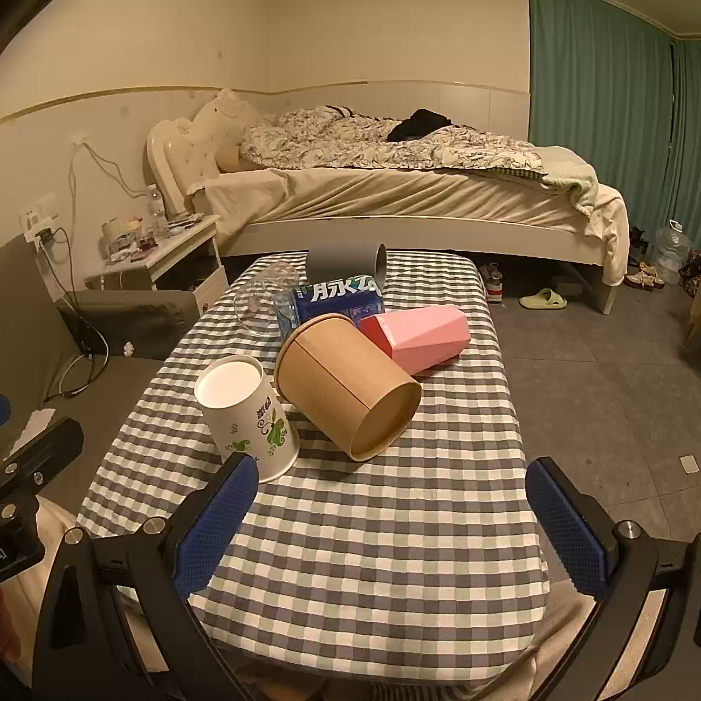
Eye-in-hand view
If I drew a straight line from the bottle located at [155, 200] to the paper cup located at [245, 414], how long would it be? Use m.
1.107
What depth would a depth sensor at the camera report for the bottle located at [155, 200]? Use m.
0.816
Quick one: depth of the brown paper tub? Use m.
0.225
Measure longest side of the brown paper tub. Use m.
0.116
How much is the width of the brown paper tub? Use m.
0.072
